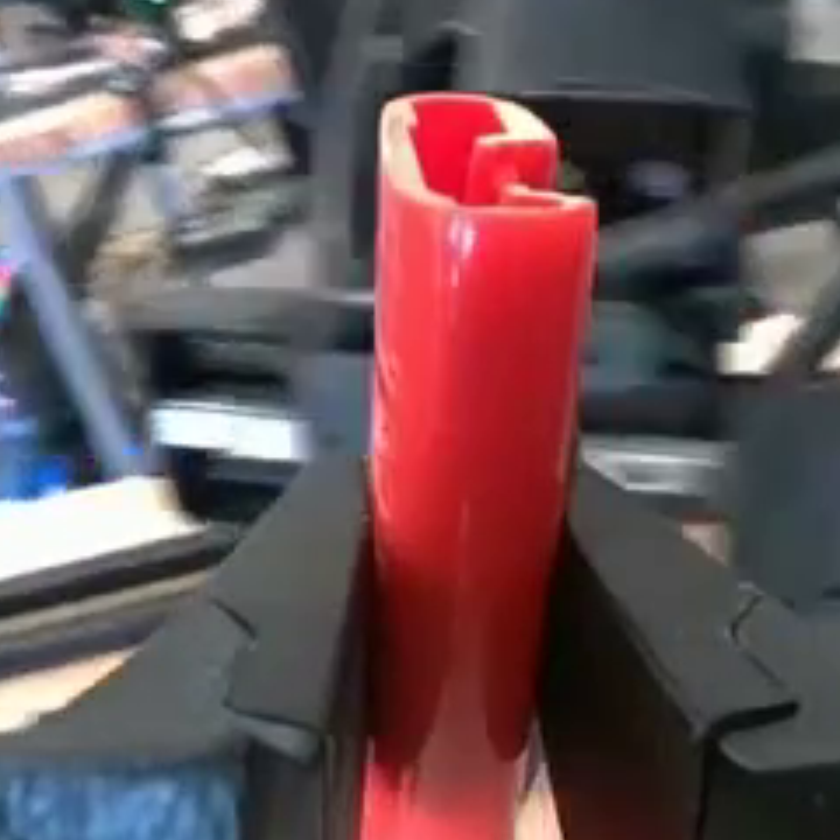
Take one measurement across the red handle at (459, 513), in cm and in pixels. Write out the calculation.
True size ≈ 1.4 cm
Edge pixels: (377, 511), (562, 517)
Size in pixels = √((562 − 377)² + (517 − 511)²) = 185 px
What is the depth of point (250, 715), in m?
0.060
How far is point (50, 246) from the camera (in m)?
1.927
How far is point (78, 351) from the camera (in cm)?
199.2
